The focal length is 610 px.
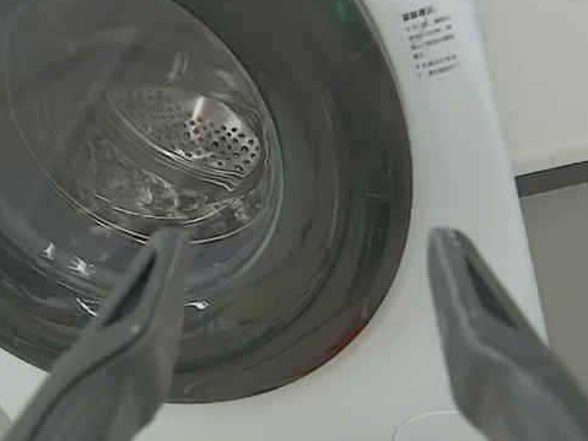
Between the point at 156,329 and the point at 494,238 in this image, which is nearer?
the point at 156,329

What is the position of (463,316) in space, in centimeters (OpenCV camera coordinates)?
(2.5, 1.4, 9.0)

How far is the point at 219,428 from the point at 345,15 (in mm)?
476

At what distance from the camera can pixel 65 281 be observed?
0.598 m

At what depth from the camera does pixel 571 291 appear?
2.850ft

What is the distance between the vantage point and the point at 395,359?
561mm

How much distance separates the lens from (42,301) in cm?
58.7

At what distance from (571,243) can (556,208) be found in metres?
0.108

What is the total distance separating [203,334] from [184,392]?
68 mm

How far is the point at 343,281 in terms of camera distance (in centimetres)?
47.6

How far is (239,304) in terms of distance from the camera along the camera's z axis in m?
0.536

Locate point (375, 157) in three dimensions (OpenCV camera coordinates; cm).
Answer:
(5.3, -4.2, 40.9)

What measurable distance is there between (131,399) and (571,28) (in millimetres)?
1008

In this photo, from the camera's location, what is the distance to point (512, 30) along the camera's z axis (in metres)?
0.947

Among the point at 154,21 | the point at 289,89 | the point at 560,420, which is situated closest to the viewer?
the point at 560,420

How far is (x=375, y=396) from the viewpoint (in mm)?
595

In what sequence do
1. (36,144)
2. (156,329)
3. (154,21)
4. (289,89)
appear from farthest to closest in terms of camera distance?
1. (36,144)
2. (154,21)
3. (289,89)
4. (156,329)

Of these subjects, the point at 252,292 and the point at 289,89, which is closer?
the point at 289,89

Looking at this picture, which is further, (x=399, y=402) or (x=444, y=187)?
(x=399, y=402)

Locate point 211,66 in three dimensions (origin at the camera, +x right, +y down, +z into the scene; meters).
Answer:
(-0.068, -0.125, 0.493)

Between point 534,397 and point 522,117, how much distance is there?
1023 millimetres

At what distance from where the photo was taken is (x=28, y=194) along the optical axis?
1.946 ft

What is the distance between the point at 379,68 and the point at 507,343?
30.9 cm
